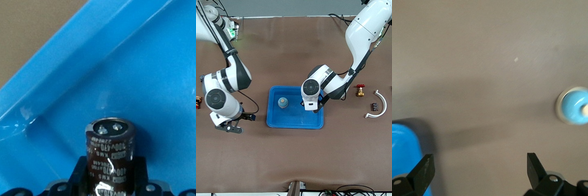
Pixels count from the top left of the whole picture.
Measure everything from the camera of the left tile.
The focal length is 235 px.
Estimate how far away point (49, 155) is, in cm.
17.1
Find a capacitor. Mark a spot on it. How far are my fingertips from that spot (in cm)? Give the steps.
Where the fingertips would meet: at (111, 178), depth ≈ 16.4 cm
Capacitor: at (110, 153), depth ≈ 13.1 cm
Forward = object depth - fingertip depth = 13.1 - 16.4 = -3.3 cm
Right of the fingertips ≈ 0.1 cm
Down from the fingertips ≈ -2.7 cm
Straight-line distance = sqrt(forward^2 + right^2 + down^2) = sqrt((-3.3)^2 + 0.1^2 + (-2.7)^2) = 4.3 cm
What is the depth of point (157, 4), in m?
0.124
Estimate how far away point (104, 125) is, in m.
0.142
